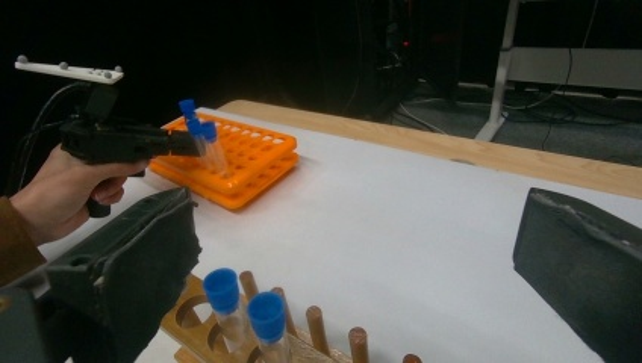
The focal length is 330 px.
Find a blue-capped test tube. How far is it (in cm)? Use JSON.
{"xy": [265, 306], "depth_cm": 14.5}
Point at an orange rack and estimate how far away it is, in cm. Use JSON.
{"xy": [261, 156], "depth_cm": 41.4}
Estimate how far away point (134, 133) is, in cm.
35.4
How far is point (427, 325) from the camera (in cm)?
25.4
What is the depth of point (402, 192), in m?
0.387
